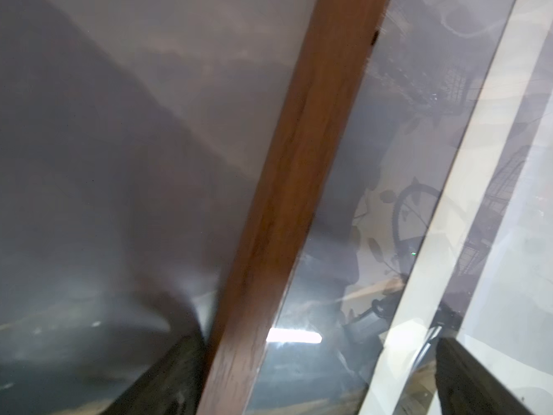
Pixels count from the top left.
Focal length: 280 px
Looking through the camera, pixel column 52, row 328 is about 0.096 m away.
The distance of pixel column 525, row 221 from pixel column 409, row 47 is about 0.110 m.
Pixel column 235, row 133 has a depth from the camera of 0.089 m.
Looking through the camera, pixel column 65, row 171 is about 0.084 m away.
